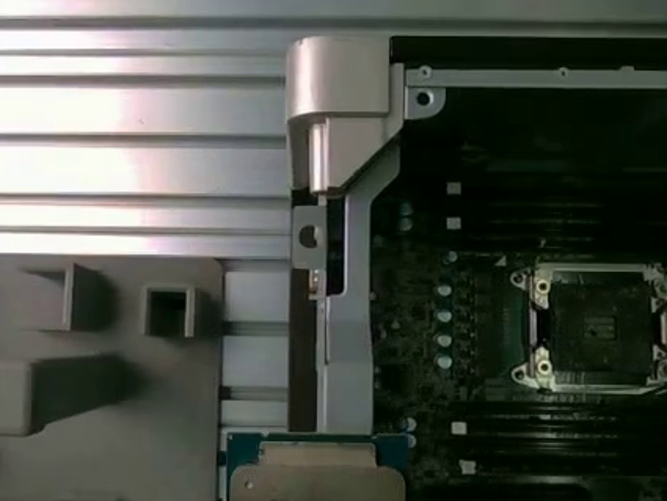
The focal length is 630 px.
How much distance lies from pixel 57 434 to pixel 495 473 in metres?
0.261

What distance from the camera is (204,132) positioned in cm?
39.8

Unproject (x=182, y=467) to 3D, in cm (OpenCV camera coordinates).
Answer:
(-9.1, 13.1, 36.4)

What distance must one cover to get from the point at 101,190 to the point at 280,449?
0.943 feet

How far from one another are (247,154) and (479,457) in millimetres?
230

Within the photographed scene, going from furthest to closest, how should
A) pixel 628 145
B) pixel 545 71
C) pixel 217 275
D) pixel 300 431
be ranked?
pixel 217 275 > pixel 300 431 > pixel 628 145 > pixel 545 71

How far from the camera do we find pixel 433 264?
373 millimetres

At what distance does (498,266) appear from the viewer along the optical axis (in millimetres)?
375

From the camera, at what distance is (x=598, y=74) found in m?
0.235

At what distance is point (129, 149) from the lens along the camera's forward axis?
0.395 m

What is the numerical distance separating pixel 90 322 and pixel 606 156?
308mm

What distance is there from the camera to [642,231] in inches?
14.98

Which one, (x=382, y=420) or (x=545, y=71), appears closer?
(x=545, y=71)

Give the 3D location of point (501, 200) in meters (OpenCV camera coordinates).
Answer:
(0.098, -0.029, 0.379)

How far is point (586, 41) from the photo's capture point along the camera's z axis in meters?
0.236

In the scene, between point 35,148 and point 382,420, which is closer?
point 382,420

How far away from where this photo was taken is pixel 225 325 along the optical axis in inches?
15.11

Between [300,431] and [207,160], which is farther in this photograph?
[207,160]

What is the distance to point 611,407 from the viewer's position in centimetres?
36.5

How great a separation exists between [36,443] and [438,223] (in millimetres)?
277

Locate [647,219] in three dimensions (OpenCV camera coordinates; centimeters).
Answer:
(18.3, -1.8, 38.2)

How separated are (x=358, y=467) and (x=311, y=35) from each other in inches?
12.76

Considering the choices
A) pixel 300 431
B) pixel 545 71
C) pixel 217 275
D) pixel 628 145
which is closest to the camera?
pixel 545 71
